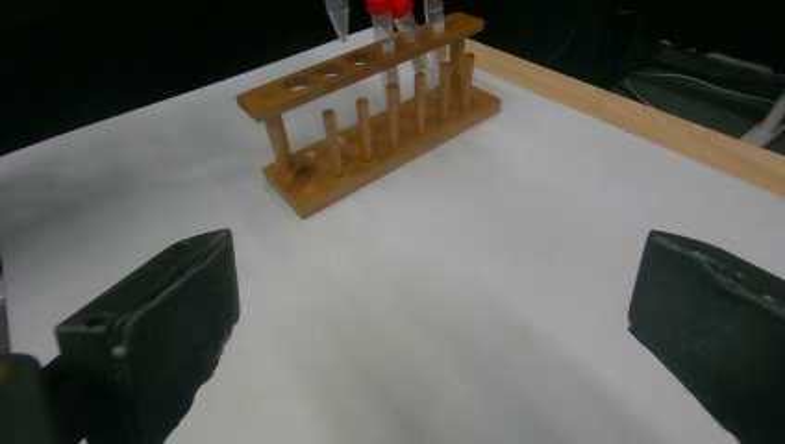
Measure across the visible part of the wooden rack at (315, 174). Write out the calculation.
Physical span ≈ 19.4 cm
Edges: (274, 155), (470, 76)
Span in the image = √((470 − 274)² + (155 − 76)²) = 211 px
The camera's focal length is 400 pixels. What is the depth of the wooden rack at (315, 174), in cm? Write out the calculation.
Distance = focal length × physical span ÷ span in the image = 400 × 19.4 ÷ 211 = 36.8 cm
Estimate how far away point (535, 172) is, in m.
0.351
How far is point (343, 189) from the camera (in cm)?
33.5
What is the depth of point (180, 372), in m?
0.067
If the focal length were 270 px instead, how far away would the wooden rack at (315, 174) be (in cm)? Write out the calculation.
Distance = focal length × physical span ÷ span in the image = 270 × 19.4 ÷ 211 = 24.8 cm
